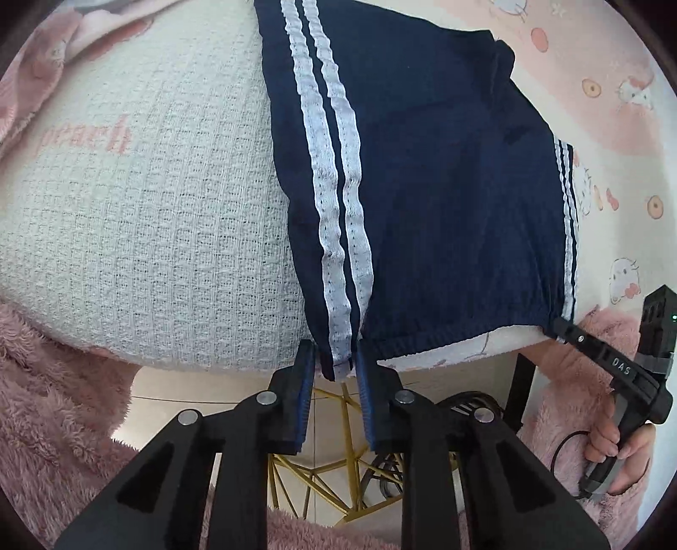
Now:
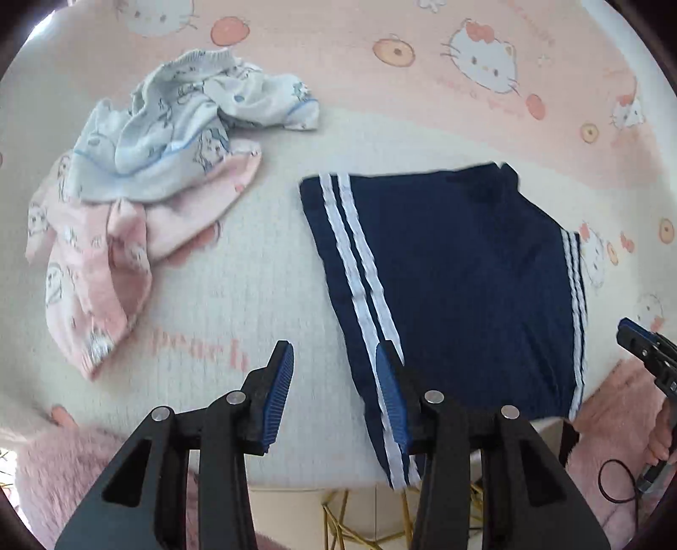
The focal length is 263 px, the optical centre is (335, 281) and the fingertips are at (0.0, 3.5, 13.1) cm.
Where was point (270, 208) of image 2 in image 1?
[216, 5]
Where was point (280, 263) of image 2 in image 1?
[212, 48]
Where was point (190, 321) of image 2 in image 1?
[85, 110]
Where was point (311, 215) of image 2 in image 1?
[261, 6]
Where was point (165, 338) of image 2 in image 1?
[53, 133]
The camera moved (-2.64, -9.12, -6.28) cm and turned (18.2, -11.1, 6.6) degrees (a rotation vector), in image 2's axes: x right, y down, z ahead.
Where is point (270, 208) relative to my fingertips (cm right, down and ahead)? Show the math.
Same point in image 1: (216, 5)
Lens distortion: too large to triangulate
Estimated depth ≈ 23.6 cm
Right of the camera ≈ -6.1 cm
Down from the camera ≈ -6.9 cm
From the fingertips = (right, down, depth) − fingertips = (-6.1, -6.9, 23.6) − (0.0, 3.5, 13.1) = (-6.1, -10.4, 10.5) cm
Is that point where the fingertips would close? no
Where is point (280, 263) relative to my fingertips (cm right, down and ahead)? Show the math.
Same point in image 1: (212, 48)
Lens distortion: too large to triangulate
Estimated depth ≈ 22.2 cm
Right of the camera = (x − centre x) × depth / focal length = (280 − 335) × 22.2 / 263 = -4.6 cm
Down from the camera = (y − centre y) × depth / focal length = (263 − 281) × 22.2 / 263 = -1.5 cm
From the fingertips = (right, down, depth) − fingertips = (-4.6, -1.5, 22.2) − (0.0, 3.5, 13.1) = (-4.6, -5.0, 9.1) cm
Is that point where the fingertips would close? no
